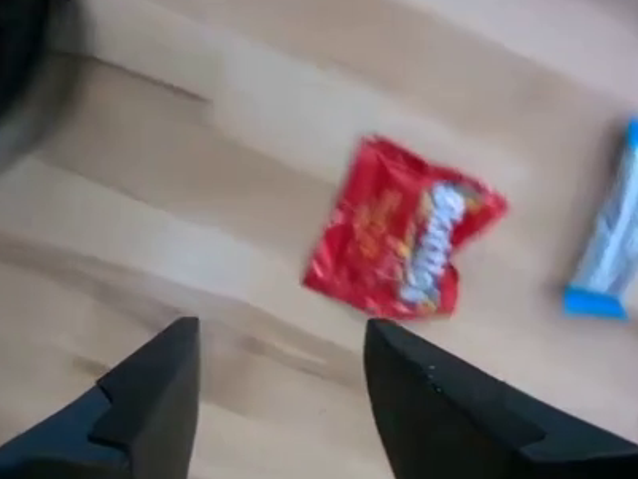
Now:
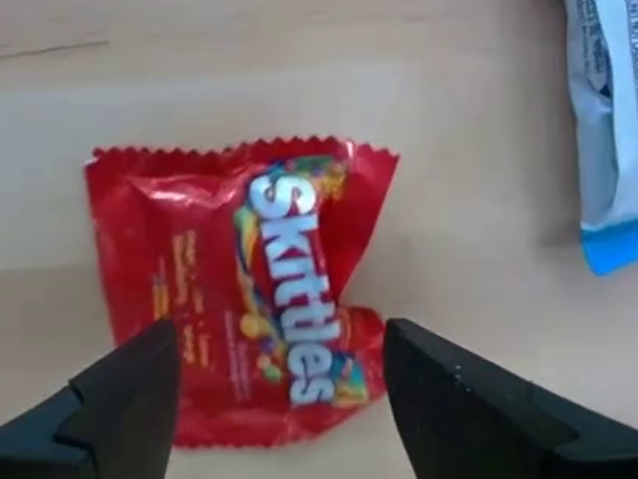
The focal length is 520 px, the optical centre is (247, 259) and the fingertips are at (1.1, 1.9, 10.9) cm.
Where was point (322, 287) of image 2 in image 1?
[447, 248]
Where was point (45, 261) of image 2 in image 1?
[315, 171]
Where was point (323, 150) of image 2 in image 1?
[476, 187]
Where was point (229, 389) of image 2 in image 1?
[371, 275]
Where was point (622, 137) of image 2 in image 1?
[609, 251]
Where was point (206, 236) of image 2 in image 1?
[404, 198]
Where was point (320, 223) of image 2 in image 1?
[460, 219]
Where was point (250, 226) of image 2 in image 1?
[426, 204]
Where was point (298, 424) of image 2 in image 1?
[396, 308]
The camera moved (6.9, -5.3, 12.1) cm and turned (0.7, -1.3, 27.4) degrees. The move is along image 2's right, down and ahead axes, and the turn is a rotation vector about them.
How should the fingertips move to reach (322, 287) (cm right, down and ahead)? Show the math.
In image 1: (447, 248)
Lens distortion: small
Without the rotation = (447, 248) rotated by (-0.7, 1.3, -27.4) degrees = (434, 160)
Disparity in y = 160 − 287 = -127 px
Pixels from centre = 160 − 259 = -99 px
Depth = (focal length × move down − pixels from centre × move ahead) / disparity = (520 × (-5.3) − (-99) × 12.1) / (-127) = (-2756 − (-1197.9)) / (-127) = -1558.1 / (-127) = 12.3 cm
Right of the camera = (x − centre x) × depth / focal length = (322 − 247) × 12.3 / 520 = 1.8 cm
Down from the camera = (y − centre y) × depth / focal length = (287 − 259) × 12.3 / 520 = 0.7 cm
Offset = (right, down, depth) − fingertips = (1.8, 0.7, 12.3) − (1.1, 1.9, 10.9) = (0.7, -1.2, 1.4) cm
Would the fingertips close on that exact spot? no
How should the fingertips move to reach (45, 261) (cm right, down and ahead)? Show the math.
In image 1: (315, 171)
Lens distortion: small
Without the rotation = (315, 171) rotated by (-0.7, 1.3, -27.4) degrees = (280, 153)
Disparity in x = 280 − 45 = 235 px
Pixels from centre = 280 − 247 = 33 px
Depth = (focal length × move right − pixels from centre × move ahead) / disparity = (520 × 6.9 − 33 × 12.1) / 235 = (3588 − 399.3) / 235 = 3188.7 / 235 = 13.6 cm
Right of the camera = (x − centre x) × depth / focal length = (45 − 247) × 13.6 / 520 = -5.3 cm
Down from the camera = (y − centre y) × depth / focal length = (261 − 259) × 13.6 / 520 = 0.1 cm
Offset = (right, down, depth) − fingertips = (-5.3, 0.1, 13.6) − (1.1, 1.9, 10.9) = (-6.4, -1.8, 2.7) cm
Would the fingertips close on that exact spot? no
